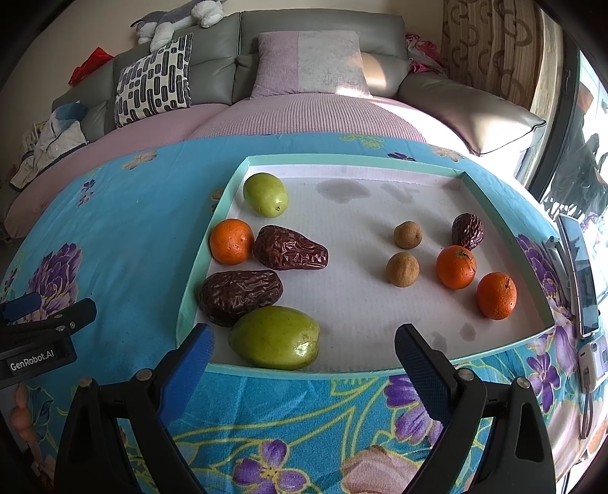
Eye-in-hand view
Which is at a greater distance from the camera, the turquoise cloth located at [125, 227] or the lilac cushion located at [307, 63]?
lilac cushion
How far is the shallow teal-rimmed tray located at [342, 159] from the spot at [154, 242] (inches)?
9.1
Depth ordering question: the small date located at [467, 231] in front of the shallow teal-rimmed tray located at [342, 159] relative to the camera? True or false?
True
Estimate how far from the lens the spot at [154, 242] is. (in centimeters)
20.8
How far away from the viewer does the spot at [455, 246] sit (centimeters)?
16.0
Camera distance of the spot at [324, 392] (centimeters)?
12.6
